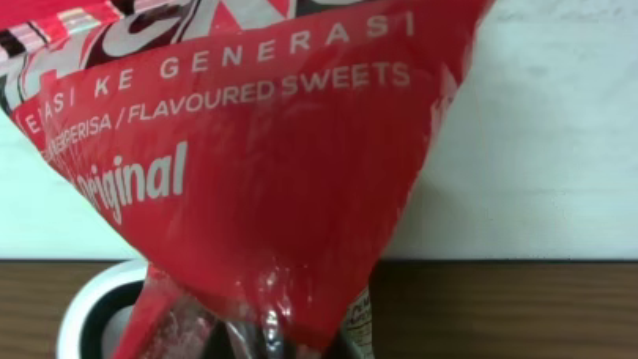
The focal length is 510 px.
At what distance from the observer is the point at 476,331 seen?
23.4 centimetres

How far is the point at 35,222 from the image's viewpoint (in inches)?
8.98

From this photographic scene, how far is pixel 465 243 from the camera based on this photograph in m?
0.24

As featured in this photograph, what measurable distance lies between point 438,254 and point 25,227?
7.76 inches

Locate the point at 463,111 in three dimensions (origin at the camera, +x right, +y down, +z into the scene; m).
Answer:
(0.048, -0.023, 0.176)

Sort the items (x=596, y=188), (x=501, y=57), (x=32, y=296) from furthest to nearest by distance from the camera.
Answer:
(x=32, y=296) → (x=596, y=188) → (x=501, y=57)

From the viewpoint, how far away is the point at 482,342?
232 millimetres

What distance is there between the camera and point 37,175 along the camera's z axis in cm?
20.0

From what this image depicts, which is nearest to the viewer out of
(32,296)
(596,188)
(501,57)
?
(501,57)

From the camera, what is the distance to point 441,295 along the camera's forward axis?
0.24 m

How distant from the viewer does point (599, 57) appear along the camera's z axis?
157 millimetres

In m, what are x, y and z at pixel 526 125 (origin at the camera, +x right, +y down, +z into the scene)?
(0.070, -0.019, 0.180)

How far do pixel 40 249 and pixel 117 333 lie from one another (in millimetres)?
130

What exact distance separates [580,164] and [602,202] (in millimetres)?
31

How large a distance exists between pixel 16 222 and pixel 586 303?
0.26 meters

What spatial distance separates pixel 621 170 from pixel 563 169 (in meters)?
0.02

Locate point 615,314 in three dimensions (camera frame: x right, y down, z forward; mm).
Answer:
(128, 58, 239)

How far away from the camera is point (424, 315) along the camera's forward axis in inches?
9.39

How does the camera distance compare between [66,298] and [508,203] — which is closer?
[508,203]

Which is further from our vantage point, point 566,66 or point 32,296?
point 32,296

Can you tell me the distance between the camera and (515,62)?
158 mm

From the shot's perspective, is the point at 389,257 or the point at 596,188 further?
the point at 389,257
